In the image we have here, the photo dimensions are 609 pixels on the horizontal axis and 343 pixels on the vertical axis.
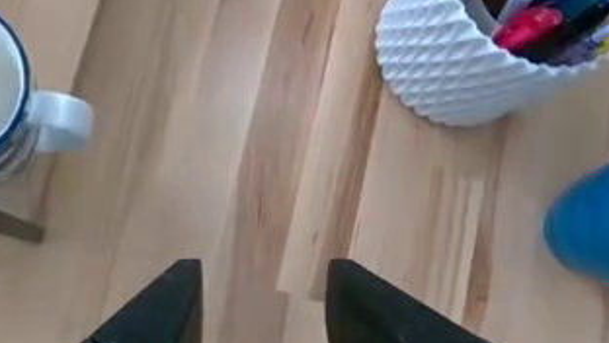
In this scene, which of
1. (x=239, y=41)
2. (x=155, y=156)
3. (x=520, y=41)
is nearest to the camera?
(x=520, y=41)

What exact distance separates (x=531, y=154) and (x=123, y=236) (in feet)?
1.00

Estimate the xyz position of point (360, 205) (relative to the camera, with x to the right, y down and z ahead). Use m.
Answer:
(0.037, 0.024, 0.456)

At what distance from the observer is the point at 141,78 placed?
1.434 feet

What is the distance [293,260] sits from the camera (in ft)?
1.44

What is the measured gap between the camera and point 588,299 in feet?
1.58

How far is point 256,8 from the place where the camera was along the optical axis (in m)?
0.47

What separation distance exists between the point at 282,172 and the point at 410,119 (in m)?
0.10

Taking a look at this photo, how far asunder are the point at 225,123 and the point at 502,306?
0.23 m

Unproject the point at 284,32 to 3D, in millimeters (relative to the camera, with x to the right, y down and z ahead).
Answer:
(-17, -103, 470)

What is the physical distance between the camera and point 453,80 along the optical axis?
411 millimetres

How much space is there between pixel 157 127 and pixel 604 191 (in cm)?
28.8

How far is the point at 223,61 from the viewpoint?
45.4 centimetres

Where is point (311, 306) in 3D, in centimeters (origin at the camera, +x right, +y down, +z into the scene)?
(0.3, 9.2, 43.4)

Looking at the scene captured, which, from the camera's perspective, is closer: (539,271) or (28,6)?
(28,6)

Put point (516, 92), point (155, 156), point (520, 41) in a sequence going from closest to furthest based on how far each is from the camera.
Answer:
point (520, 41) < point (516, 92) < point (155, 156)

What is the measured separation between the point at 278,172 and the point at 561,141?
0.715ft

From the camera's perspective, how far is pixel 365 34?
1.591 feet

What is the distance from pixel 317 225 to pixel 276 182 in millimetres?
41

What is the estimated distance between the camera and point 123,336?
0.07 meters

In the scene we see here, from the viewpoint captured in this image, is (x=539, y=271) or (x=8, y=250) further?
(x=539, y=271)

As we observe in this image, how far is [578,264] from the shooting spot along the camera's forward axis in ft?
1.48

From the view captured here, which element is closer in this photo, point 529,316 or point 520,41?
point 520,41
